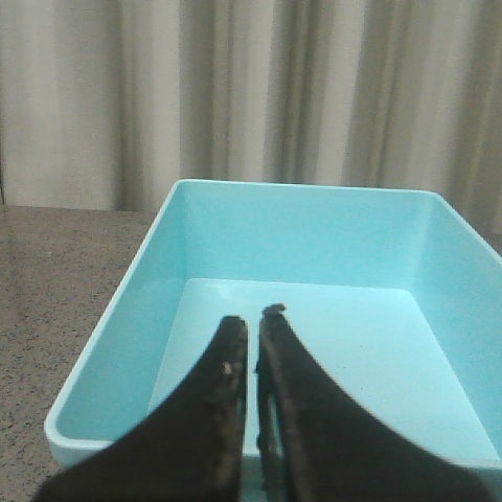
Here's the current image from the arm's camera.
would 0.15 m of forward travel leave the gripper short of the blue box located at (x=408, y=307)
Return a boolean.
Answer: True
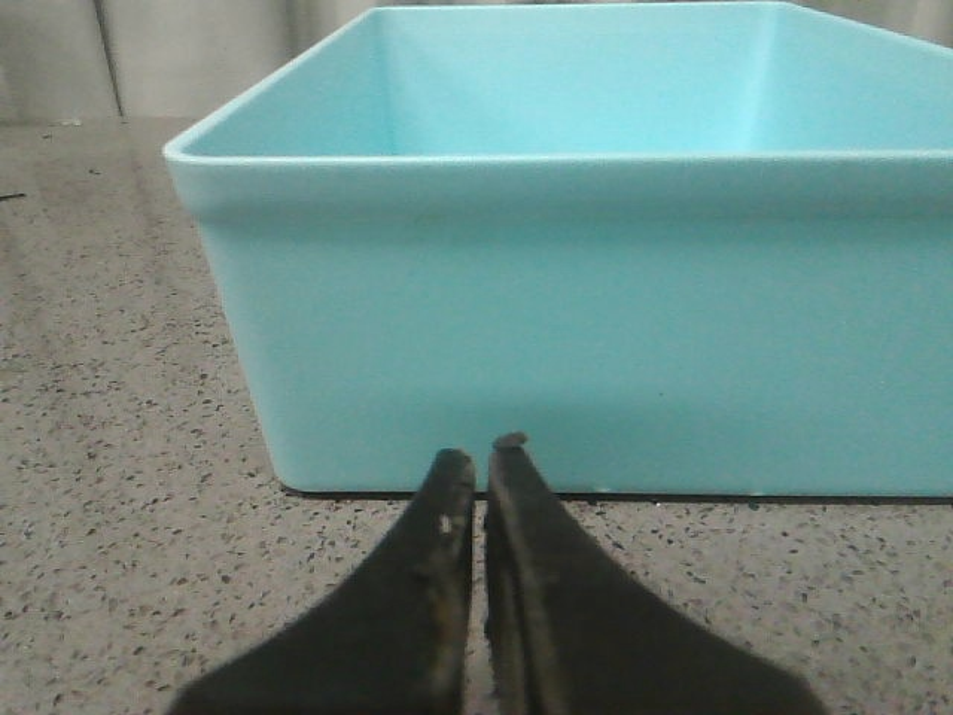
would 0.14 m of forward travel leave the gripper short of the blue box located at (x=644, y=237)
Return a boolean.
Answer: False
